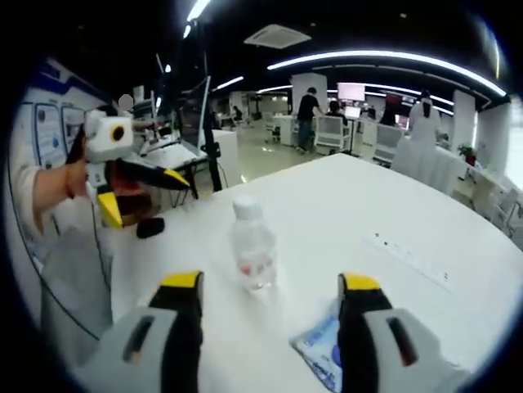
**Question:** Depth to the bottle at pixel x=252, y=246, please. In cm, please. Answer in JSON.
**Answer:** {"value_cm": 19.5}

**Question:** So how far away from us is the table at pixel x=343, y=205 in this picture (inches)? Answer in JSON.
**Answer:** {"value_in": 19.0}

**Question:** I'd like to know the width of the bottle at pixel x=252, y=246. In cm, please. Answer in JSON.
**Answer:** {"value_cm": 5.6}

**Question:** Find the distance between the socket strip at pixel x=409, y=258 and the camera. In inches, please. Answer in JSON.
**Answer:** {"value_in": 10.9}

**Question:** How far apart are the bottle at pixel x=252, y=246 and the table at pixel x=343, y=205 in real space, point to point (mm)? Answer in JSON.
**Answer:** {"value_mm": 380}

